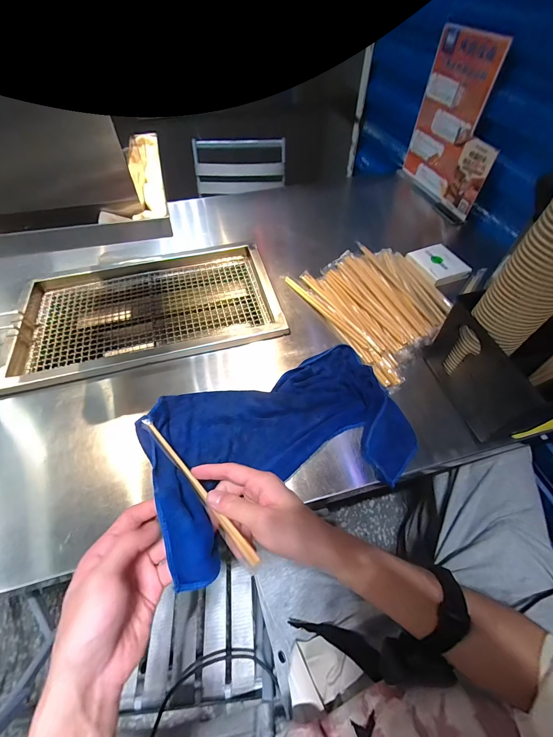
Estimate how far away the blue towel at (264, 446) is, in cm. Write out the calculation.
Endpoints: (154, 500), (411, 426)
Physical size ≈ 35.0 cm
Size in the image = √((411 − 154)² + (500 − 426)²) = 267 px
Focal length ≈ 300 px
Distance from the camera = focal length × physical size ÷ size in the image = 300 × 35.0 ÷ 267 = 39.3 cm
